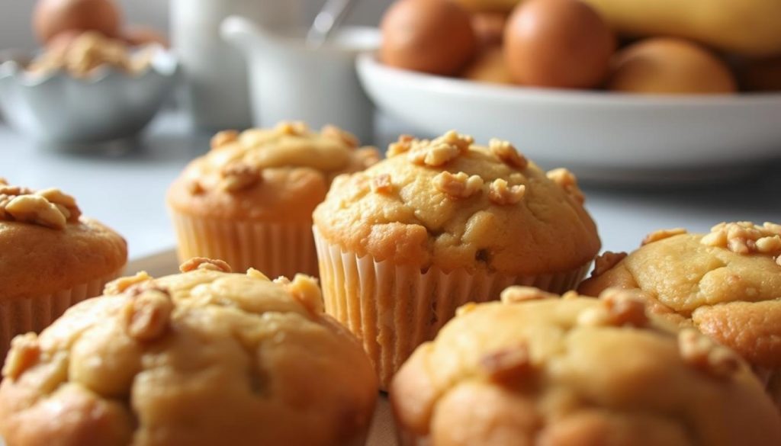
Question: In actual size, not how it looks in the picture, is the muffin at (443, 239) or the chopped walnut at (439, 149) bigger? Tell me briefly.
Answer: The muffin, in real size.

Question: What is the distance between the camera and the muffin at (443, 239)? Tell me briefly.
Answer: 13.4 in from the camera.

Question: Depth-wise, the pleated paper cup at (408, 299) or the white pitcher at (304, 75): which comes first? Tell me briefly.
Answer: The pleated paper cup is closer.

Question: Find the depth of the chopped walnut at (439, 149). Tell me briefly.
Answer: Depth: 13.8 in.

Question: how long is the pleated paper cup at (408, 299) actually, not in the image
Tell me briefly.
Answer: About 2.7 in.

